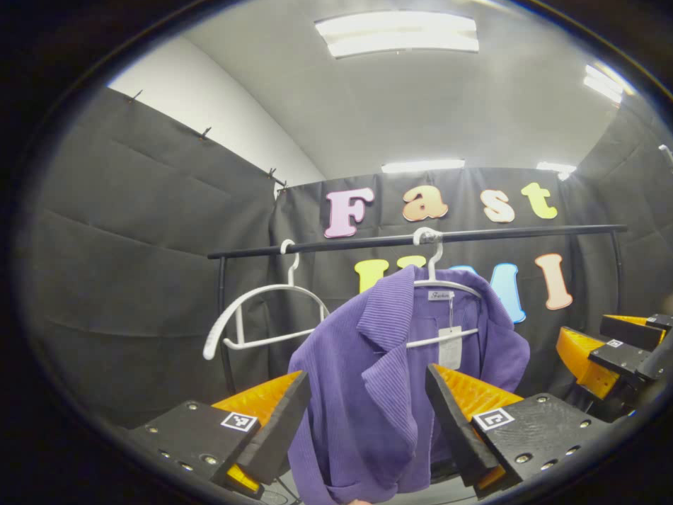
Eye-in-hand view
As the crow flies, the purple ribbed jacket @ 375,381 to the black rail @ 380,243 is 0.26 m.
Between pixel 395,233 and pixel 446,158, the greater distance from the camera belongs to pixel 446,158.
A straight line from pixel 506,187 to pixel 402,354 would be 1.24 m long.
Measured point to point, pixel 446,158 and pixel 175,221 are 3.07 m apart.
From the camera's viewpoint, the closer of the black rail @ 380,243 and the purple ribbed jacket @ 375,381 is the purple ribbed jacket.
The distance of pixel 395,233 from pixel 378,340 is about 0.97 m.
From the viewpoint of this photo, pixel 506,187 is 0.94 m away.
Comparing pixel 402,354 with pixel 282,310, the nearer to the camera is pixel 402,354.
